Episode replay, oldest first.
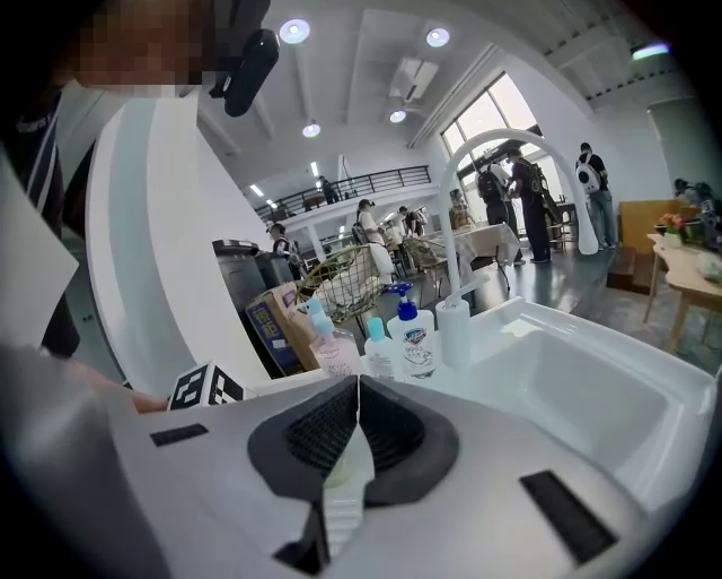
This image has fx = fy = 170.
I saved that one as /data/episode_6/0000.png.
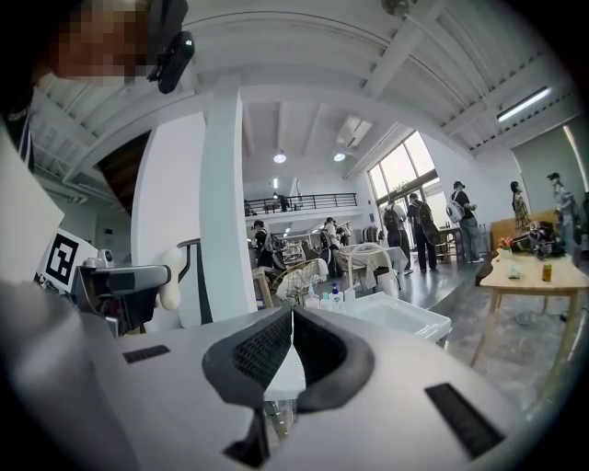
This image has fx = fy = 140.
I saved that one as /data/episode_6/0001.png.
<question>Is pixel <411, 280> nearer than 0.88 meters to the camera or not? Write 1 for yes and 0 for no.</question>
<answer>0</answer>
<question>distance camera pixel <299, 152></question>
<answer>I'd say 6.205 meters.</answer>
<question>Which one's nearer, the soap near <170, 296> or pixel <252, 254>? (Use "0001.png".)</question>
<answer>The soap near <170, 296> sits closer.</answer>
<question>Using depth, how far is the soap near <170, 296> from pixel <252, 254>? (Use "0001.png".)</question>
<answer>Around 2.075 meters.</answer>
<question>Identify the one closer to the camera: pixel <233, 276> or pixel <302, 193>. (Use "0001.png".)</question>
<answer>Pixel <233, 276> sits closer.</answer>
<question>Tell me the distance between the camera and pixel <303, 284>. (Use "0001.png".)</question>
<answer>1.170 meters.</answer>
